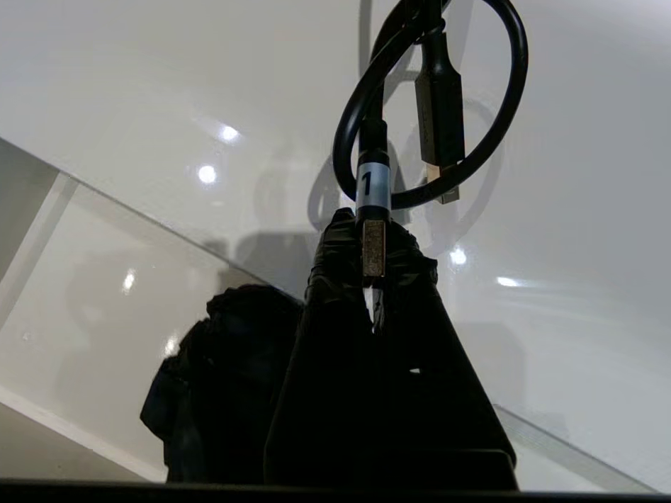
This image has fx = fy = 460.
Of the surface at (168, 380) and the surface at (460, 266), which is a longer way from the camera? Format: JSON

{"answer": "surface at (168, 380)"}

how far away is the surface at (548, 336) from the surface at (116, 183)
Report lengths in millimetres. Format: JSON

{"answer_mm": 179}

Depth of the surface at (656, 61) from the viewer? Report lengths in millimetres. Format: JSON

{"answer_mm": 190}

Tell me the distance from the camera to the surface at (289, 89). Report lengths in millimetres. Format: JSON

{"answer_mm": 179}

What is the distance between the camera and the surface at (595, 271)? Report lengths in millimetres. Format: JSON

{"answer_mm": 184}

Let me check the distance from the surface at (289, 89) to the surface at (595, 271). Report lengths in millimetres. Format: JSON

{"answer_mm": 142}

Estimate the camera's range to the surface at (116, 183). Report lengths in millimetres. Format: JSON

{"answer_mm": 173}

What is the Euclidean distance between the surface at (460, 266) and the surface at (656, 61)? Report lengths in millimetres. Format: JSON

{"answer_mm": 119}

